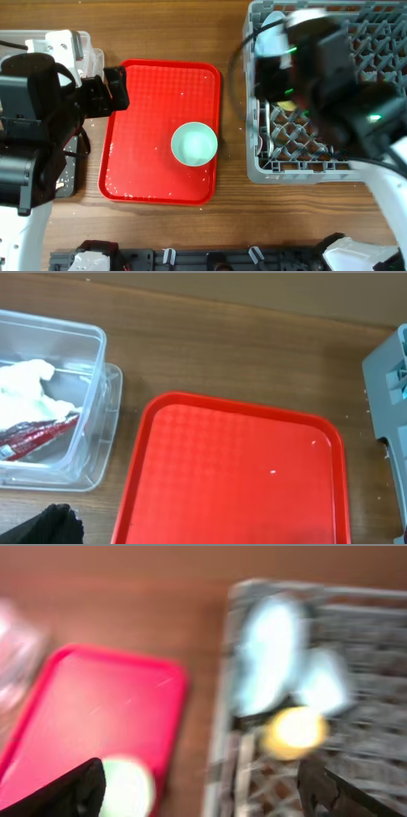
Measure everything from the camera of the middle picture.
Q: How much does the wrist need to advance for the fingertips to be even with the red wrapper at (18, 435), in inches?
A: 10.0in.
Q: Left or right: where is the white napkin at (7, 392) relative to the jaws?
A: Left.
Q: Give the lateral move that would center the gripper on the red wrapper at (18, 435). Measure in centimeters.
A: Left: 25.6cm.
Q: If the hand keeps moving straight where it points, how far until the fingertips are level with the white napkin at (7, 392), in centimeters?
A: 29.8cm.
